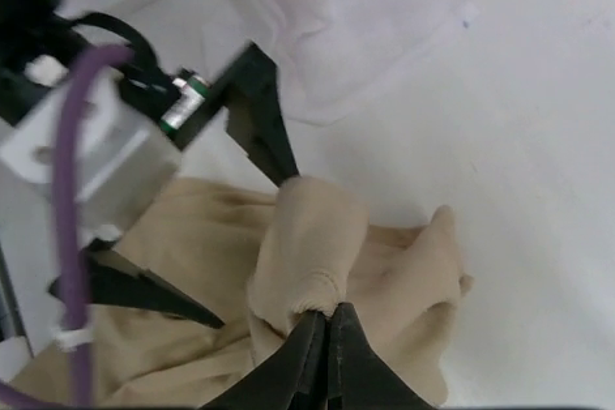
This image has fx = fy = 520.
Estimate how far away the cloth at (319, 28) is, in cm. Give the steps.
True span ~ 26.8 cm
Opposite edges: (205, 28), (462, 28)
Apparent span = 462 - 205 = 257 px
Distance = focal length * true span / apparent span = 520 * 26.8 / 257 = 54.2 cm
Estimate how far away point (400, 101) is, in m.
0.515
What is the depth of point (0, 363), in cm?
41.6
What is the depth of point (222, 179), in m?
0.479
